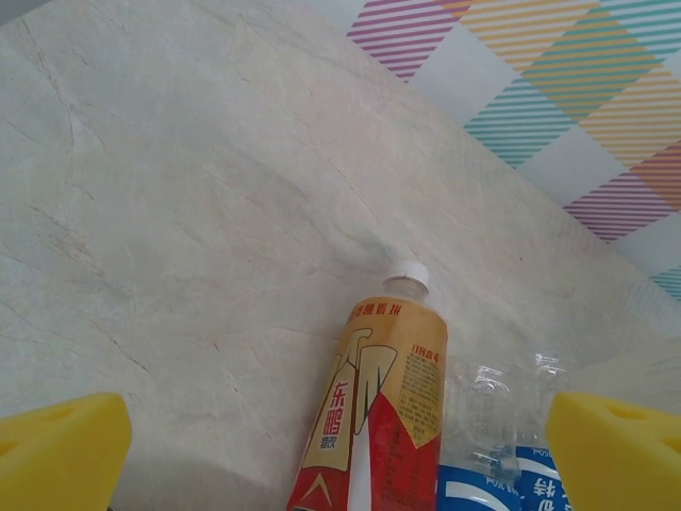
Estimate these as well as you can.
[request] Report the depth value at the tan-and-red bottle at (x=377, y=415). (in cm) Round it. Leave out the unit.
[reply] 21
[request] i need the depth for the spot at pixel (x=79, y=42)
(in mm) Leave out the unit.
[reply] 289
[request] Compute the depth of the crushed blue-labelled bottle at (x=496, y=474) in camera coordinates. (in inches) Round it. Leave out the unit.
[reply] 9
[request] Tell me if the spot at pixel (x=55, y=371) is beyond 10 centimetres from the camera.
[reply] Yes.
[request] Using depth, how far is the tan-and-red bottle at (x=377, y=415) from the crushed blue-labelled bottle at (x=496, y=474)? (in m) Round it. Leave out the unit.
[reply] 0.09
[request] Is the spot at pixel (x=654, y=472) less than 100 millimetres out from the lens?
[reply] Yes.
